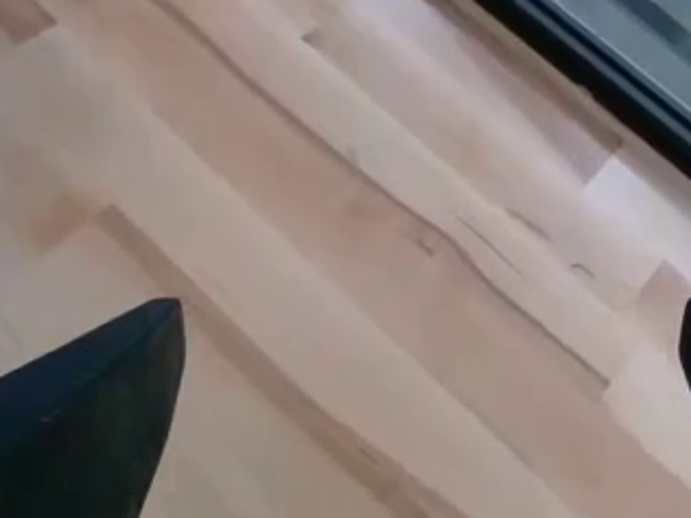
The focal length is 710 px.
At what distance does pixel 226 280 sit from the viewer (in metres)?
0.320

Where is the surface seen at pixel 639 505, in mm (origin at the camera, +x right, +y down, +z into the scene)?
(128, 107, 306)

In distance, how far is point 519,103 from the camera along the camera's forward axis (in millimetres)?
379

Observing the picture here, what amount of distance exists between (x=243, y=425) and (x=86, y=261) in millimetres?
99

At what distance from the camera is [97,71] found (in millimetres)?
351

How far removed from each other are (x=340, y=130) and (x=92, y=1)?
0.144 m

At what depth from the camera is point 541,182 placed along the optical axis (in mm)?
362

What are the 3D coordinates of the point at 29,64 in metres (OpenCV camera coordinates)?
(-0.152, -0.094, 0.347)

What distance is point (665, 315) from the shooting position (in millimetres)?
343

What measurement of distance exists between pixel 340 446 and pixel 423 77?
196 millimetres

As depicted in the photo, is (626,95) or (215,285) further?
(626,95)

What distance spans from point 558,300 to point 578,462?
0.074 meters

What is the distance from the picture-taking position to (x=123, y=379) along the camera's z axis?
0.291ft

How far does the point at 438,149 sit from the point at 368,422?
0.142 metres

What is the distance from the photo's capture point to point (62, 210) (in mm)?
321

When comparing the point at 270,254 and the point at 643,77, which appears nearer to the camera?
the point at 270,254

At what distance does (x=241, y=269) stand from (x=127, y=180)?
0.223 feet

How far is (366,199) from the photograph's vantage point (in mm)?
344

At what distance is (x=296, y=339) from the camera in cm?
31.4

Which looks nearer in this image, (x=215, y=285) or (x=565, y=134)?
(x=215, y=285)

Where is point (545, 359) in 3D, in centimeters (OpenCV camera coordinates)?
(9.3, 4.6, 32.6)

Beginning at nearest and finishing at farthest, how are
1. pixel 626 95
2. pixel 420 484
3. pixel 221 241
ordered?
pixel 420 484
pixel 221 241
pixel 626 95

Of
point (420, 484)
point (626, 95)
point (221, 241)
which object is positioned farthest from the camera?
point (626, 95)
